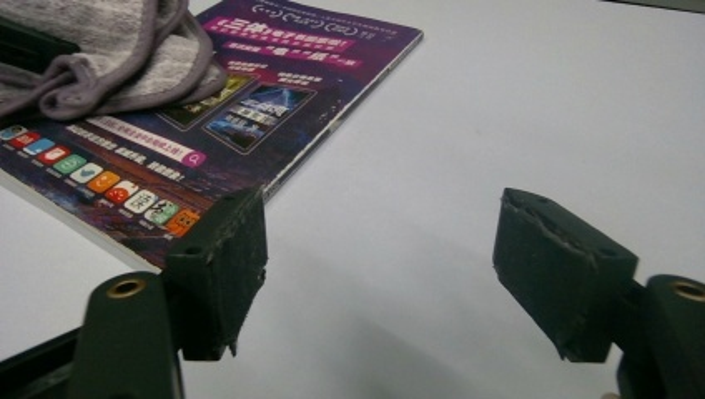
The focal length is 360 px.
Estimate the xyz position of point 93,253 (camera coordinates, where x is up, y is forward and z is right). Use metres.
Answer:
(-0.022, 0.152, -0.109)

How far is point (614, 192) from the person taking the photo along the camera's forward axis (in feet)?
0.561

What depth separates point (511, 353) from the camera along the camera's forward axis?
12.2 cm

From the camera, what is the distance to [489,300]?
135 millimetres

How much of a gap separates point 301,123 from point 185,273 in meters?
0.147

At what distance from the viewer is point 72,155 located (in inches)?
7.42

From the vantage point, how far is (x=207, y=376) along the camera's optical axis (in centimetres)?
11.8

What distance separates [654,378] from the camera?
0.059m

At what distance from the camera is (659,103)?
0.722ft

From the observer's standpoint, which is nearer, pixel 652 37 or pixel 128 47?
pixel 128 47

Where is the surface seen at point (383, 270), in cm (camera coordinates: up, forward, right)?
(-2.8, 14.4, 1.3)

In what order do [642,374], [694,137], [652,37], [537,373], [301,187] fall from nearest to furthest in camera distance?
[642,374]
[537,373]
[301,187]
[694,137]
[652,37]

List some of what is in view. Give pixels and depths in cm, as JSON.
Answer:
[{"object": "towel", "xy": [107, 50], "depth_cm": 20.8}, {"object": "magazine", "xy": [275, 100], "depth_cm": 22.0}]

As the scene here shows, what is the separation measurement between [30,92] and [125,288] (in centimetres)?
20.8

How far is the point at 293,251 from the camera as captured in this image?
0.494ft

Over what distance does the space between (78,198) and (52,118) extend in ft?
0.249

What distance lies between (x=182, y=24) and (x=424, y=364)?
9.52 inches

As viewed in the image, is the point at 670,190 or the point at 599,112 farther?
the point at 599,112
